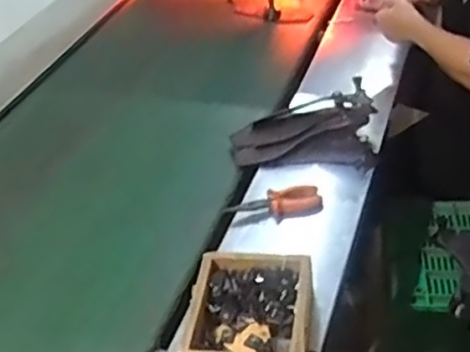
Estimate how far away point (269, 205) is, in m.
1.058
